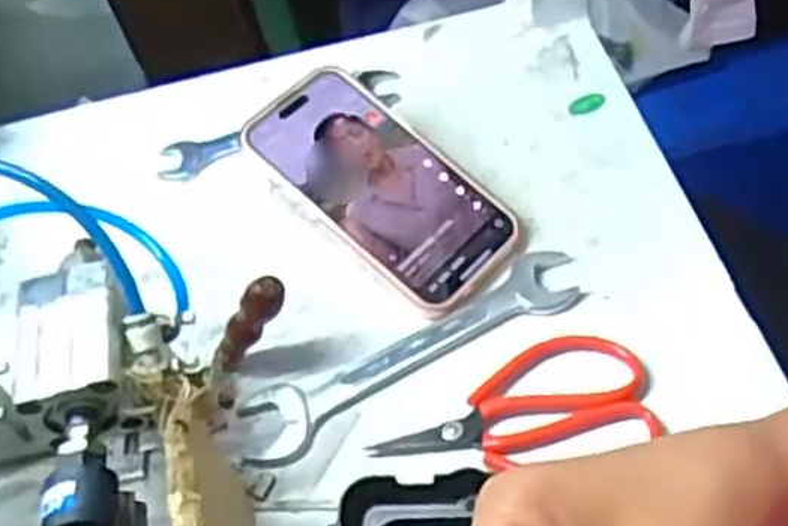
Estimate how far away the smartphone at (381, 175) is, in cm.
51.2
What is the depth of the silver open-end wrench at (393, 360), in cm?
47.6
